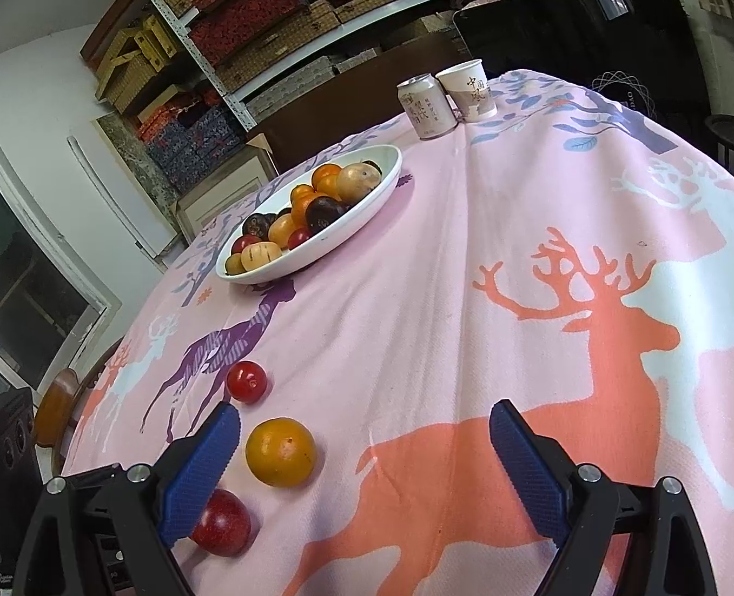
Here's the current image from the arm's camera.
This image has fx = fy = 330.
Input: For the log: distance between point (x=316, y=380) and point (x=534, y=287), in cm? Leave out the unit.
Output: 14.2
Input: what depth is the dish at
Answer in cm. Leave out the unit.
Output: 28.3
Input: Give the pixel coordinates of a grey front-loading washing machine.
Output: not in view
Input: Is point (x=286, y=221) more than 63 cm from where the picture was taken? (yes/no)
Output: no
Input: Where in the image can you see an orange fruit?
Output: (x=282, y=451)
